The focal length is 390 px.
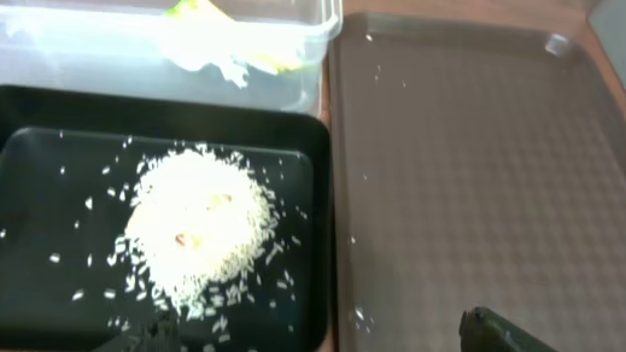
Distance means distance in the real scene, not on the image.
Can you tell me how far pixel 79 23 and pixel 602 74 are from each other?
0.525 metres

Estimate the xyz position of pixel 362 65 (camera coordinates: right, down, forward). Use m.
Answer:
(0.051, -0.113, 0.408)

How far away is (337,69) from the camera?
39.9 cm

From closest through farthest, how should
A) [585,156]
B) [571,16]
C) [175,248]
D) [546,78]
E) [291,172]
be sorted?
[175,248] → [291,172] → [585,156] → [546,78] → [571,16]

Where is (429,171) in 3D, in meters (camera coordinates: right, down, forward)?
(0.104, -0.003, 0.346)

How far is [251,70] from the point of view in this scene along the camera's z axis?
0.317 metres

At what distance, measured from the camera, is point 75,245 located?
278mm

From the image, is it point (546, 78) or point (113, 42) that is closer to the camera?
point (113, 42)

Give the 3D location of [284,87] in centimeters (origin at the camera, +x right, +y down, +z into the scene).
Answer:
(-2.5, -7.6, 34.2)

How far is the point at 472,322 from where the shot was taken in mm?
88

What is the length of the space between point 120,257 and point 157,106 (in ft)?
0.388

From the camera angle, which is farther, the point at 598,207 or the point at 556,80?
the point at 556,80

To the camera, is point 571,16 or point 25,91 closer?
point 25,91

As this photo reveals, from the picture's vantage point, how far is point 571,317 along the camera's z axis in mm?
288

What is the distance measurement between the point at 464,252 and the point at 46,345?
0.985ft

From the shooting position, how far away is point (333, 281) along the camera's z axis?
286mm

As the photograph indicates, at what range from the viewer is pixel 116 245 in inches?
11.08

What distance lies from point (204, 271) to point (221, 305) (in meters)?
0.027

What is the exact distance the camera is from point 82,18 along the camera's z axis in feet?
0.862

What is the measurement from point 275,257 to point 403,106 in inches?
7.76

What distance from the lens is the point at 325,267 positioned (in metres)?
0.278

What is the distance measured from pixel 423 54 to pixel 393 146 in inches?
5.33

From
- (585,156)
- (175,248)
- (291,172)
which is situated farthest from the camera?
(585,156)
